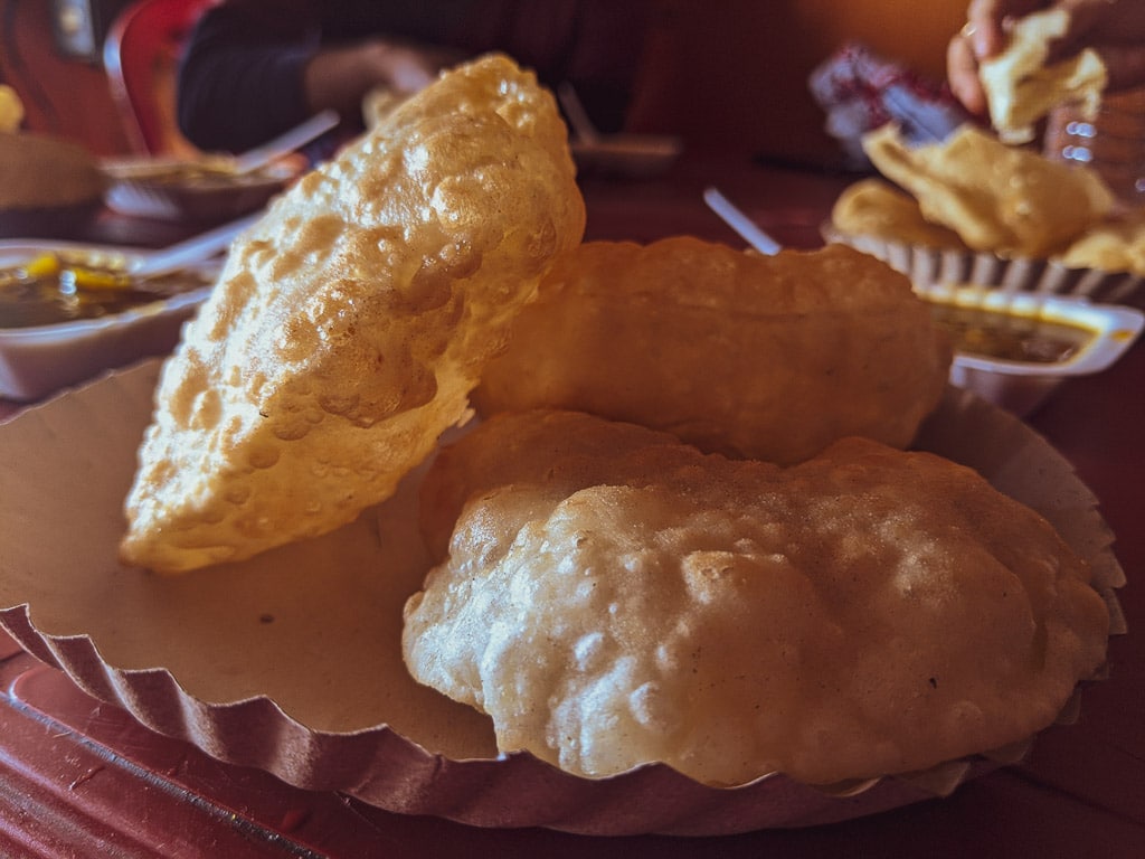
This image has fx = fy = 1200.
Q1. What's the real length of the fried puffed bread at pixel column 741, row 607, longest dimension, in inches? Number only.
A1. 5

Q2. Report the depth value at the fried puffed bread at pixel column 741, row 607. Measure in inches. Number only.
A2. 8

